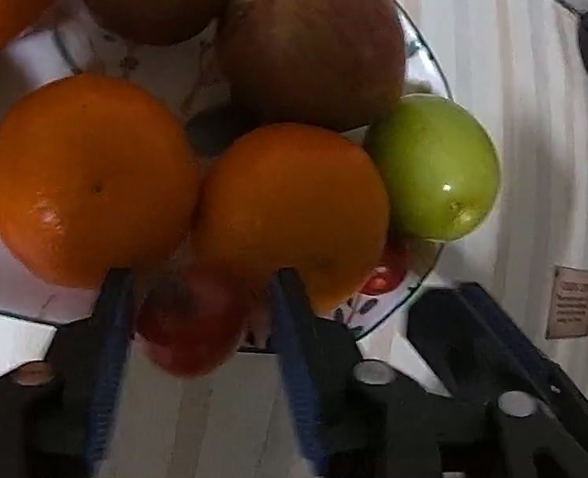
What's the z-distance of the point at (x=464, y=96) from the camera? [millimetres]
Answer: 253 mm
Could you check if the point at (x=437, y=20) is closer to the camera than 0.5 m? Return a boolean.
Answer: true
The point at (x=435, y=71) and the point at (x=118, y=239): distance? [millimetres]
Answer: 157 mm
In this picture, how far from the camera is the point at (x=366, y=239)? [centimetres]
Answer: 14.7 cm
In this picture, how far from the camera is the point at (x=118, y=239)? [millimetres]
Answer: 121 mm
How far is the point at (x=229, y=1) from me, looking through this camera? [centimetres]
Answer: 14.2 cm
